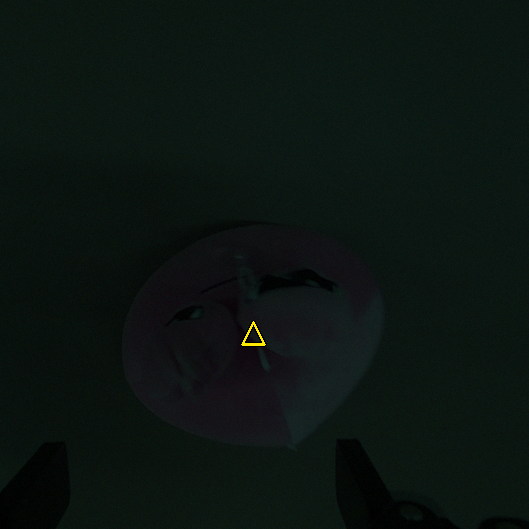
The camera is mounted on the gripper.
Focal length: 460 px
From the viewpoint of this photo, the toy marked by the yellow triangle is 21.9 centimeters away.
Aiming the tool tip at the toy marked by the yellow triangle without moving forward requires 2.2 centimeters right and 2.9 centimeters up.
